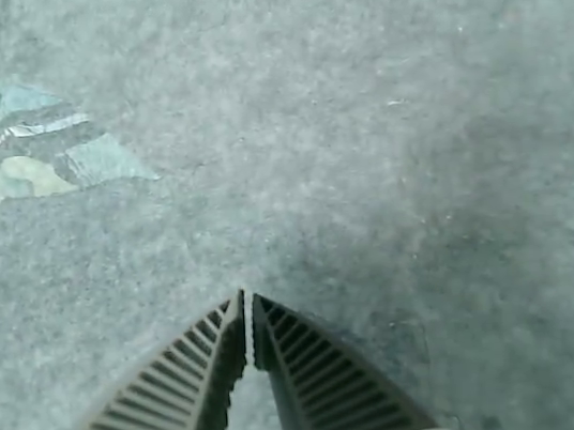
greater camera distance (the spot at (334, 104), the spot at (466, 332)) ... The spot at (334, 104)
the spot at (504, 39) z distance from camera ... 0.162 m
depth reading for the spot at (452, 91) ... 0.161 m
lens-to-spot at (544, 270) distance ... 0.142 m
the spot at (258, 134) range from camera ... 0.172 m
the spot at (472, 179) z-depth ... 0.153 m
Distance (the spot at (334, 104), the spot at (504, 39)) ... 0.059 m
